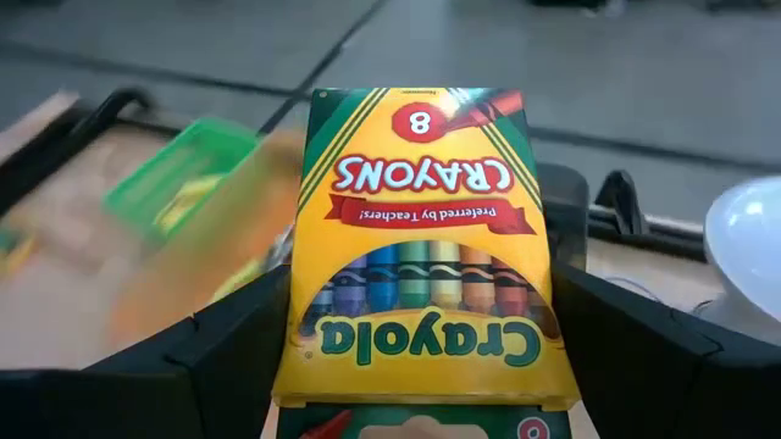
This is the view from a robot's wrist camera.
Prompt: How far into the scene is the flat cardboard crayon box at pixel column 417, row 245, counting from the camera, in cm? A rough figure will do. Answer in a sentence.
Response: The flat cardboard crayon box at pixel column 417, row 245 sits about 10 centimeters away.

